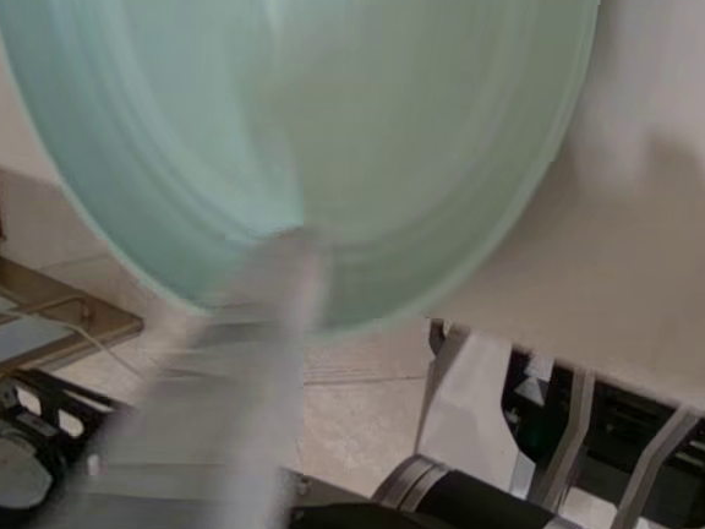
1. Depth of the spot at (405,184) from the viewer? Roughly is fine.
21 cm
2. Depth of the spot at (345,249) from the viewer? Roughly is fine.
22 cm
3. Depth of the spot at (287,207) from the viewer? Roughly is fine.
24 cm
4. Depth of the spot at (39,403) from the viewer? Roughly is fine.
69 cm
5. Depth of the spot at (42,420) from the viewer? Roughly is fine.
67 cm
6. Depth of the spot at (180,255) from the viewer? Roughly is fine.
24 cm
